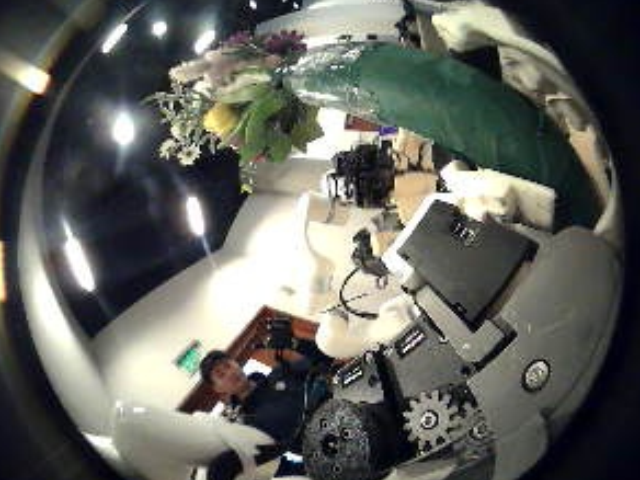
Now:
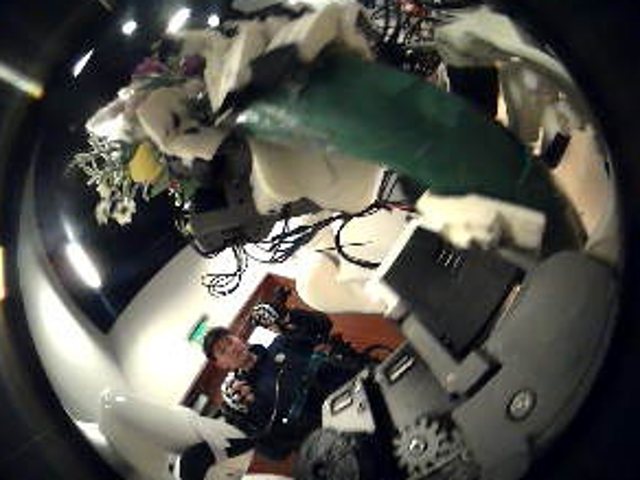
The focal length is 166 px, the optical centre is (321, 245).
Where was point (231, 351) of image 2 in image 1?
[230, 376]
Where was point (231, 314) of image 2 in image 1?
[225, 342]
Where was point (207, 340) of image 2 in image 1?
[205, 362]
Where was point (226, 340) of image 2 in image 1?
[226, 364]
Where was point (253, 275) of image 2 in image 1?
[250, 305]
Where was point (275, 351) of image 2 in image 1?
[274, 380]
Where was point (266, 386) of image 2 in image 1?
[265, 414]
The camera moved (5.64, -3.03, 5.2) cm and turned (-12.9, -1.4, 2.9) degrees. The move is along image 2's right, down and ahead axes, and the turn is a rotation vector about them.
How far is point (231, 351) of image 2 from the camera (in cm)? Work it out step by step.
In image 1: (230, 376)
Lens distortion: too large to triangulate
Depth by eye ≈ 62.6 cm
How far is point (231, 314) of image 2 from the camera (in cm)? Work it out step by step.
In image 1: (225, 342)
Lens distortion: too large to triangulate
Depth by eye ≈ 148.0 cm
